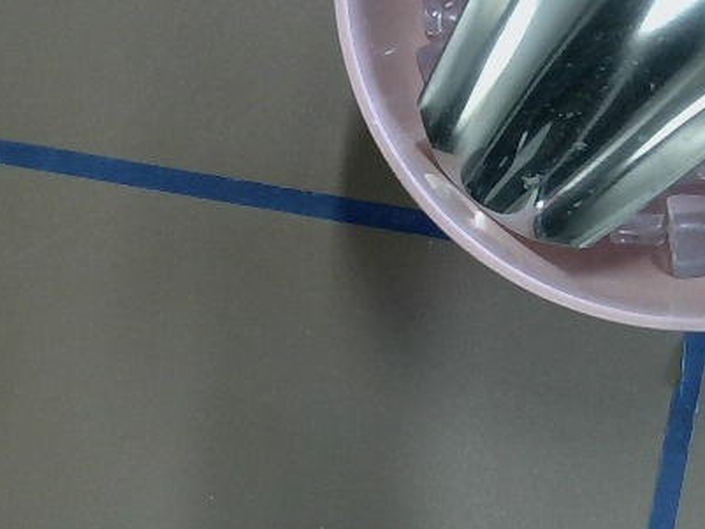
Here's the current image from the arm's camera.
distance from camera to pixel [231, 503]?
33.8 centimeters

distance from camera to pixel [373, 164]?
32.6 centimeters

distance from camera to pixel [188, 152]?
33.5 centimeters

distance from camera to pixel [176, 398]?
34.0 centimeters

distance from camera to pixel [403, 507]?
32.8 centimeters

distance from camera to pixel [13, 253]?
34.7 centimeters

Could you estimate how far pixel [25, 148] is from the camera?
34.4 centimeters

